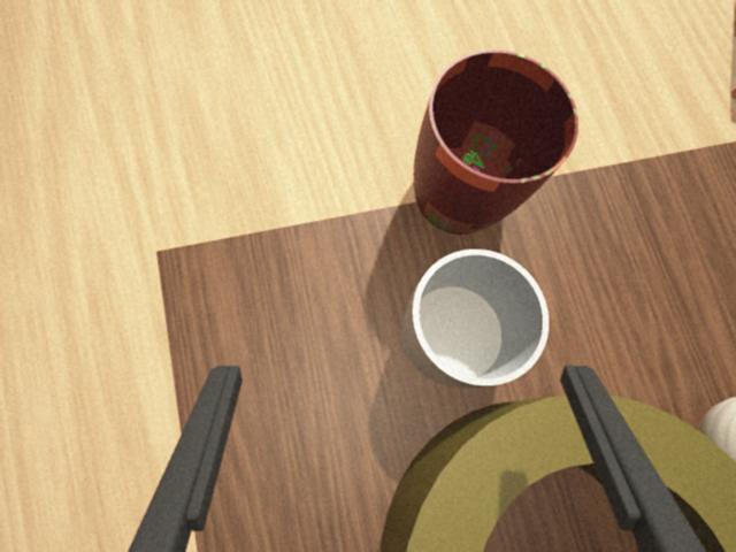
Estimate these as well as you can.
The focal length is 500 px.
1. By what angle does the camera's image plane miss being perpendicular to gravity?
17°
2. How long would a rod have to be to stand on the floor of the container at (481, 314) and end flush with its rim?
3.5 cm
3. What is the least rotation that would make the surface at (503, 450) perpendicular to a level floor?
90°
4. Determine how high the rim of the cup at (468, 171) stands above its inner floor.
5.5 cm
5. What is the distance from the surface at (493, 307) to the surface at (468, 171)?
6.4 cm
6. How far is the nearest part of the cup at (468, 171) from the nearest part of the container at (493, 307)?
1.6 cm
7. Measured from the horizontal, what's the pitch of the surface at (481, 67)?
90°
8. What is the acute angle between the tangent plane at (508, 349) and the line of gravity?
5°
